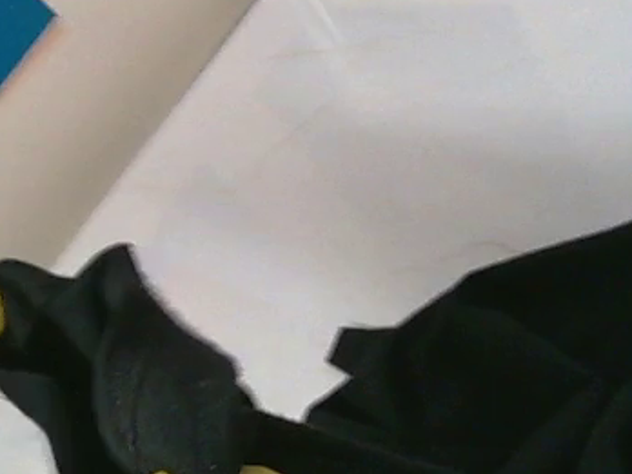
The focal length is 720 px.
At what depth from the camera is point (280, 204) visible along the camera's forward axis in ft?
1.823

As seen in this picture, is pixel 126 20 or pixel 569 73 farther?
pixel 126 20

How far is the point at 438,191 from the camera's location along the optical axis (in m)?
0.478

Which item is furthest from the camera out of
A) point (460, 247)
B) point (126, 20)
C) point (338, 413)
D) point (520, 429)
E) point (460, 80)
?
point (126, 20)

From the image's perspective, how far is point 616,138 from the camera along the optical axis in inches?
16.91

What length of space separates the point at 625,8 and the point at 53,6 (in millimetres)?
519

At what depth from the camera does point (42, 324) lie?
0.191 m

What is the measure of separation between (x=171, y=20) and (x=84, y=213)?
9.41 inches

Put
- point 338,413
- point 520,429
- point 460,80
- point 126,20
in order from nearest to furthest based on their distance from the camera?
point 520,429 < point 338,413 < point 460,80 < point 126,20

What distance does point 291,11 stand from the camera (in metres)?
0.708

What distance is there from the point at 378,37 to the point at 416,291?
0.843 ft

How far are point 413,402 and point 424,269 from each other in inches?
4.77

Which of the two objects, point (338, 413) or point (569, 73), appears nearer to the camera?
point (338, 413)

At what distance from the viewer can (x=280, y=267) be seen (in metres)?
0.517

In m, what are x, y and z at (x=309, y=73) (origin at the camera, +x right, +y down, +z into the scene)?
(-0.007, -0.143, 0.632)

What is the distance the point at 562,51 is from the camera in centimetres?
48.8

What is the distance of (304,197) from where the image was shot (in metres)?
0.545

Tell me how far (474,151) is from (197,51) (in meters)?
0.454

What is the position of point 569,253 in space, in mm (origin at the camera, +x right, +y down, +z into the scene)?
(111, 7, 335)

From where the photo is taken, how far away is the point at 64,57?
2.369 feet

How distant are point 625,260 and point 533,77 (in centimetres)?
19.8

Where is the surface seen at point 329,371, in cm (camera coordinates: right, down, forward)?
(0.7, 8.3, 44.2)
